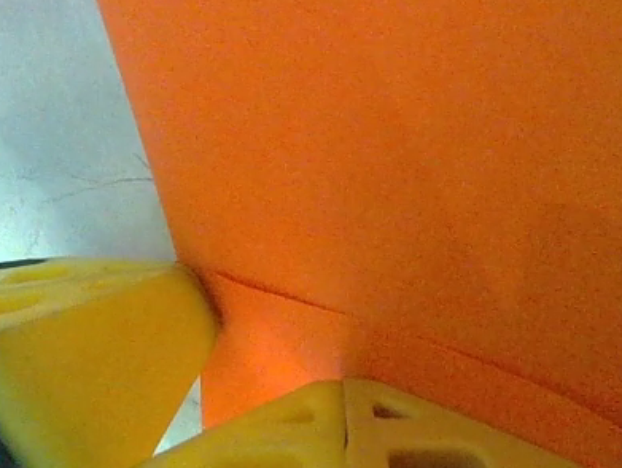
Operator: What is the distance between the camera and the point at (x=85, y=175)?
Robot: Approx. 13.1 cm.
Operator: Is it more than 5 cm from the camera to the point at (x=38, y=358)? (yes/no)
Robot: Yes.
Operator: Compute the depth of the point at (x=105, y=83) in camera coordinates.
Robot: Approx. 10.9 cm.
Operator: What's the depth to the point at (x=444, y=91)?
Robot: Approx. 6.1 cm.
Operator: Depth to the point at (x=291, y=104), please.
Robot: Approx. 7.7 cm.
